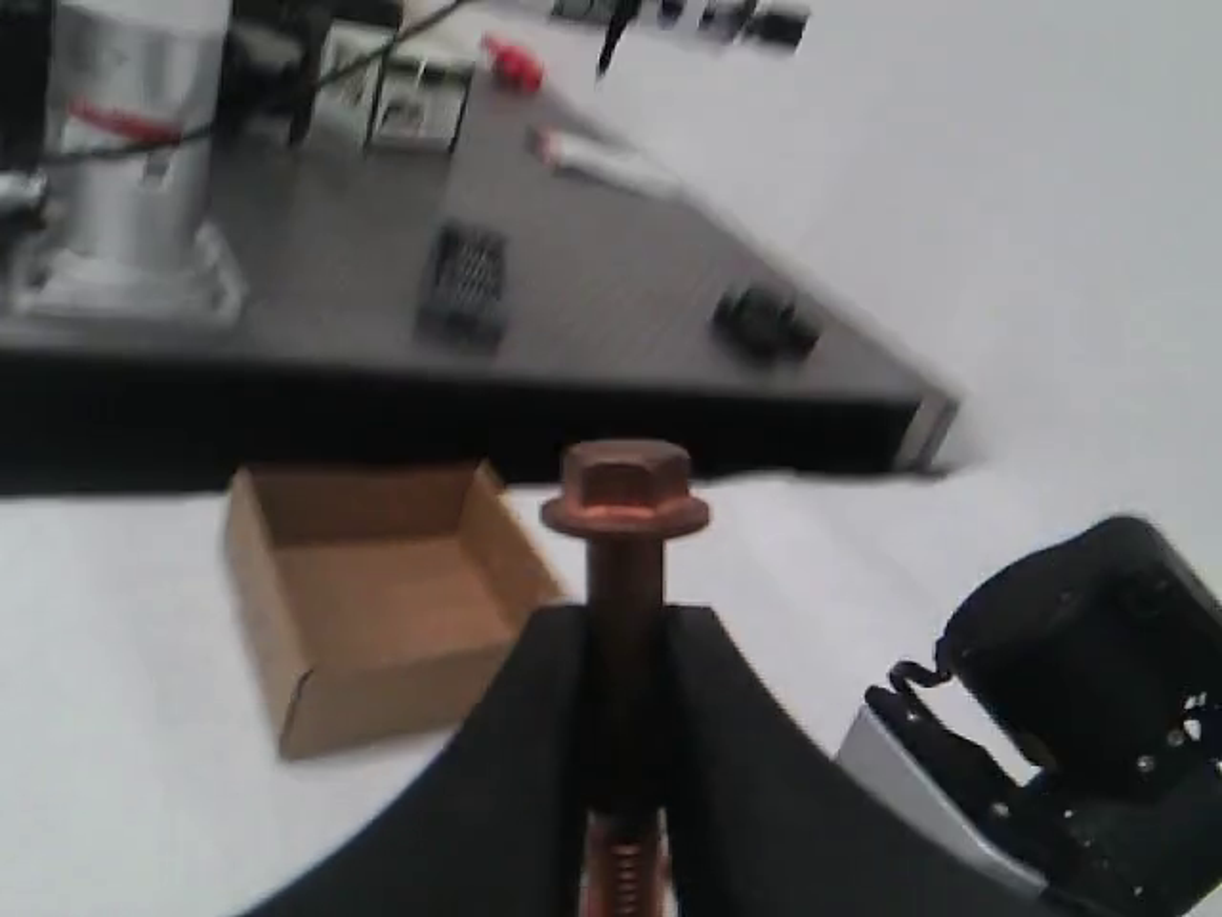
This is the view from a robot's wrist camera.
The copper bolt at 625,497 to the box at 392,587, how far? Round it.

45 centimeters

How wide is the box at 392,587 from the gripper's point of view? Round it.

15 centimeters

Looking at this photo, what's the depth of the box at 392,587? Round it.

53 centimeters

Estimate how far from the lens the copper bolt at 625,497 is. Round it.

11 centimeters

